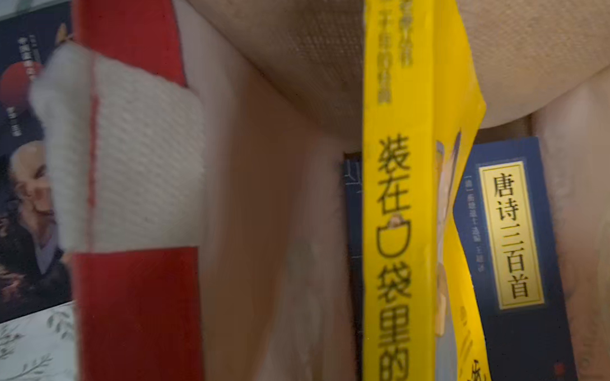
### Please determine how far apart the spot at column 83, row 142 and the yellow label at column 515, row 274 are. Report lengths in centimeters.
20.3 cm.

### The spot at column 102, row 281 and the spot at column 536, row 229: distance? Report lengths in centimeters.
20.3 cm.

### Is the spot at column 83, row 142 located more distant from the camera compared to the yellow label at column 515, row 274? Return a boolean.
False

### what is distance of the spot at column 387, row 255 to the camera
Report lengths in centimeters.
6.2 cm.

